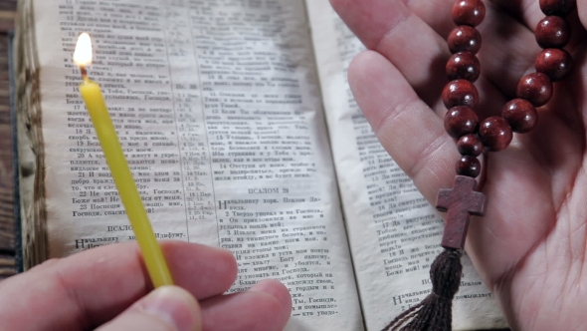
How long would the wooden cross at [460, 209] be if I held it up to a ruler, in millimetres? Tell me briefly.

26 mm, roughly.

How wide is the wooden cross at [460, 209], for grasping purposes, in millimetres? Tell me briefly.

I'd estimate 17 mm.

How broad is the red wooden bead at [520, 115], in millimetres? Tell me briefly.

Somewhere near 12 mm.

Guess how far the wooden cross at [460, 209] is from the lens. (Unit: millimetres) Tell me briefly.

The wooden cross at [460, 209] sits about 297 mm away.

